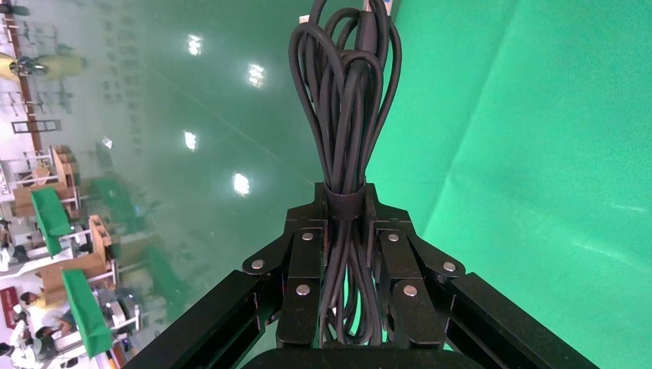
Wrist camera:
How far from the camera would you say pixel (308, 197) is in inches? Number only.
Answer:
18.8
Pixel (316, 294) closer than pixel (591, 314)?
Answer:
yep
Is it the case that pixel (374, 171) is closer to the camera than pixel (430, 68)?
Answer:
nope
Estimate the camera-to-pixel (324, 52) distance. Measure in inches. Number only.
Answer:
5.2
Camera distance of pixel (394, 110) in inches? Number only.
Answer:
14.1
